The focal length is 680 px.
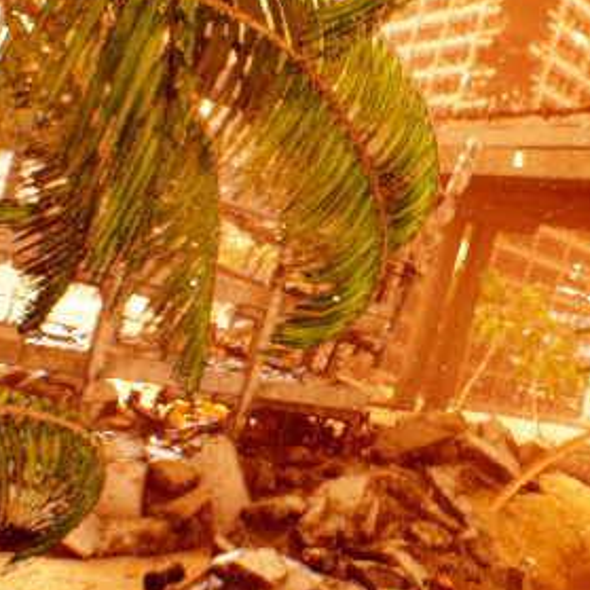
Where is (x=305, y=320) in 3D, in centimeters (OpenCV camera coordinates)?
(11, 18, 485)

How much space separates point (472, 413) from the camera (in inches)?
2160

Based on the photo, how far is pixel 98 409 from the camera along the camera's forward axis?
2588 cm

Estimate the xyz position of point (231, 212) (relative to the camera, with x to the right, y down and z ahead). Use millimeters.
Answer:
(-1822, -2631, 22447)

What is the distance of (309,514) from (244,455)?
4.18 meters

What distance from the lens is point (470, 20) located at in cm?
6359

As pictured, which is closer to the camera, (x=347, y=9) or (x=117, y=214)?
(x=117, y=214)

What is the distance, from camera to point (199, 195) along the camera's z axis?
6068 millimetres

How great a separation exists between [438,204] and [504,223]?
19742 mm

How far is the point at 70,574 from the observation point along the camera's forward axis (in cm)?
1620

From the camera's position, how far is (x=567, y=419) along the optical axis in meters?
67.4

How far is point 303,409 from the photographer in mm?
24978

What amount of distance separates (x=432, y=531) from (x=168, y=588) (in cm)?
801

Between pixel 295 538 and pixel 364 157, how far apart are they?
16.4 meters

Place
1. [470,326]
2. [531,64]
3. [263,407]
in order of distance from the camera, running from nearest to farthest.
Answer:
[263,407] → [470,326] → [531,64]

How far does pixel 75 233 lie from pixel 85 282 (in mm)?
15241

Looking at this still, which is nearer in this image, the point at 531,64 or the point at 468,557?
the point at 468,557

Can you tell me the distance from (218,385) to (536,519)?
14.4 m

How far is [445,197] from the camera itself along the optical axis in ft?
88.2

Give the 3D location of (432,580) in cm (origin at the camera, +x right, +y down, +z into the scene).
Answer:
(386, 790, 1817)

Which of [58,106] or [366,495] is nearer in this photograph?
[58,106]

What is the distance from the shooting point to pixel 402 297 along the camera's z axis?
26.9 m

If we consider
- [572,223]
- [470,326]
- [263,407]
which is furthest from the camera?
[470,326]
